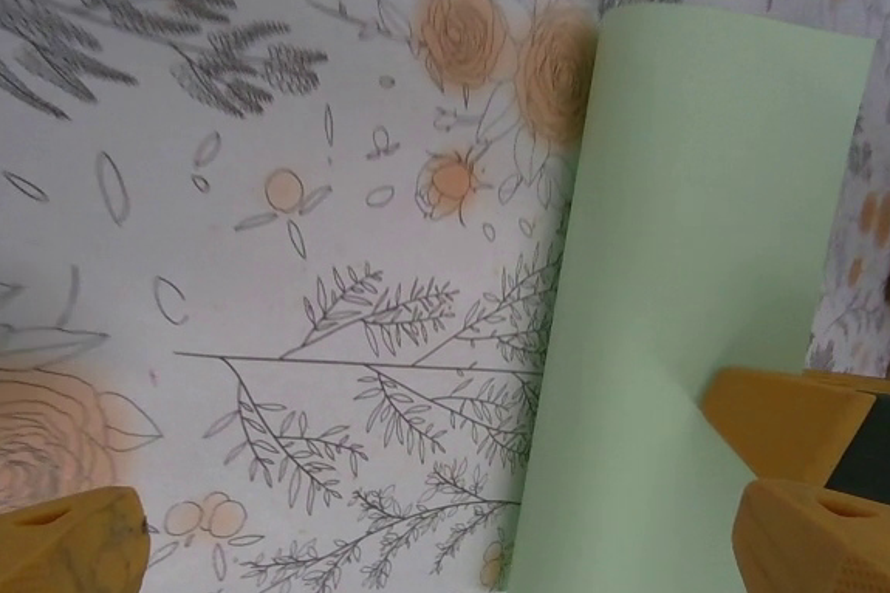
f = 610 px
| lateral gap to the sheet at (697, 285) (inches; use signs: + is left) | -2.9 |
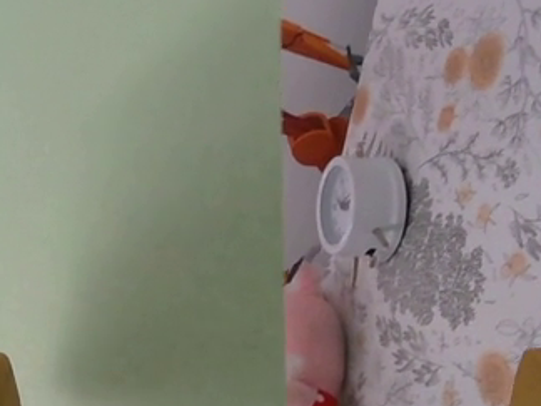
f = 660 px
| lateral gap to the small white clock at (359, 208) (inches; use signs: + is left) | -2.9 |
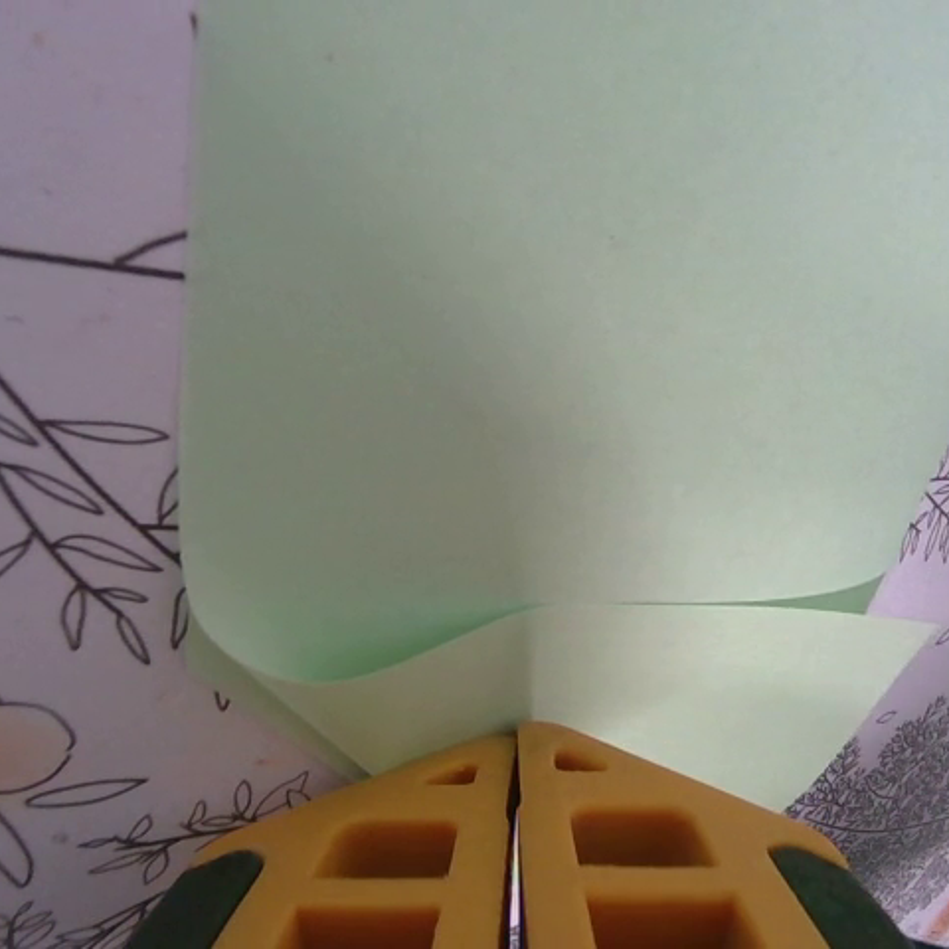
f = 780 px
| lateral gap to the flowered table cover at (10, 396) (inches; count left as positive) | 1.3 |
